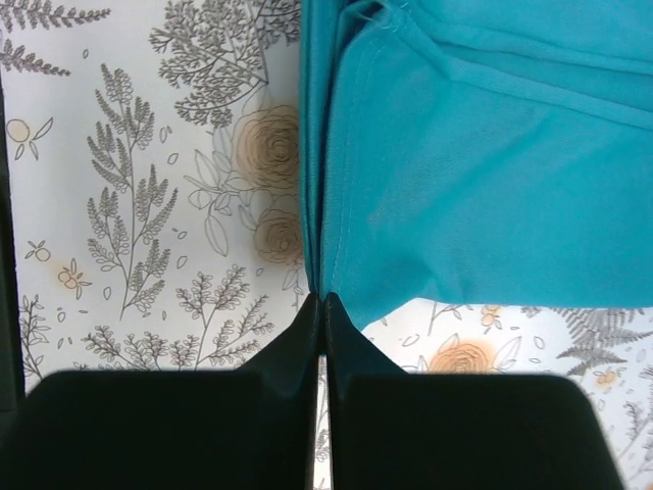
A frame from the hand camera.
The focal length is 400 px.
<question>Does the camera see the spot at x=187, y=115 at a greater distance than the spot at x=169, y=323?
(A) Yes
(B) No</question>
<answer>B</answer>
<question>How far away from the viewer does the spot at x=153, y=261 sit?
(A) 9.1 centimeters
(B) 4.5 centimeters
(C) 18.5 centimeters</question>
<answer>C</answer>
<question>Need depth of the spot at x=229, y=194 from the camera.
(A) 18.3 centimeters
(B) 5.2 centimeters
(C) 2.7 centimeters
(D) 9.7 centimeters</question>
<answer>A</answer>
